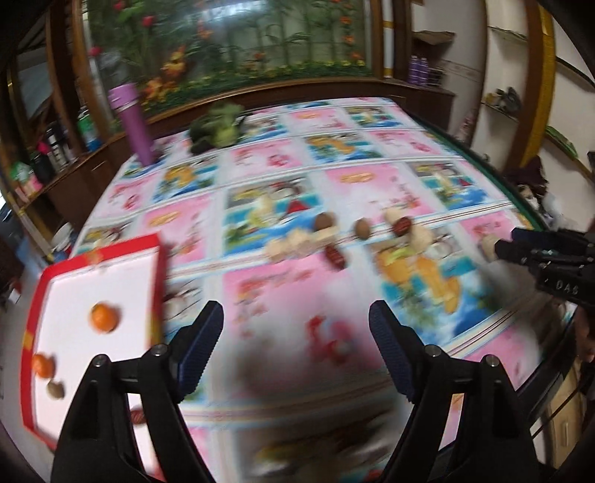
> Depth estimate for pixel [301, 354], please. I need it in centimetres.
approx. 16.0 cm
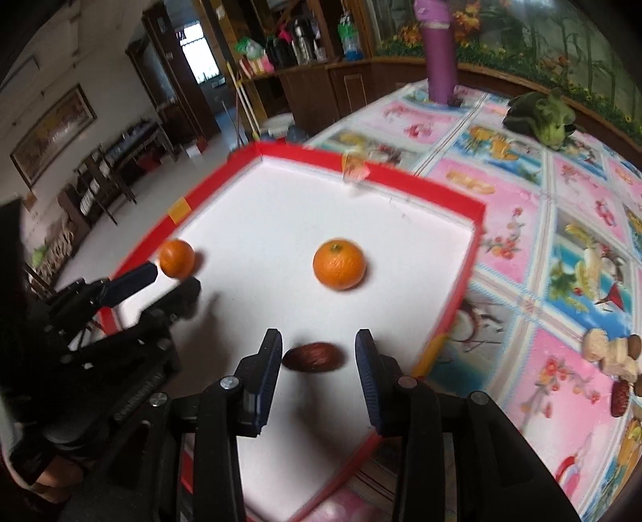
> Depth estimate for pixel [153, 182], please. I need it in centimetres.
approx. 256.0 cm
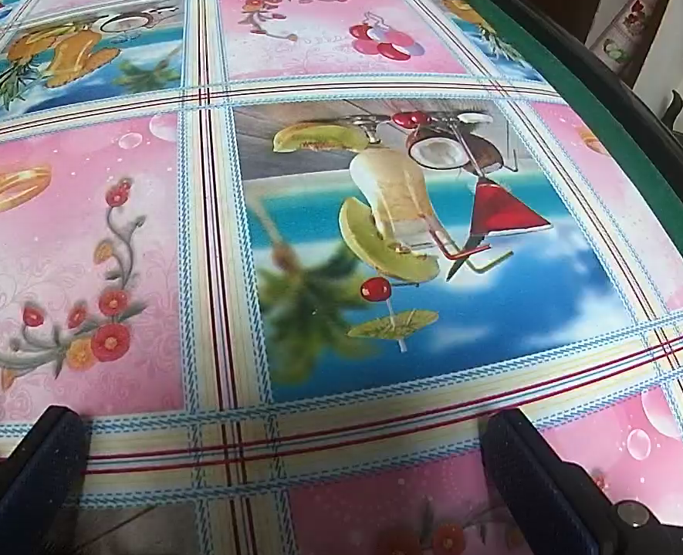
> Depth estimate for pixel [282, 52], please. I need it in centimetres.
approx. 21.4 cm
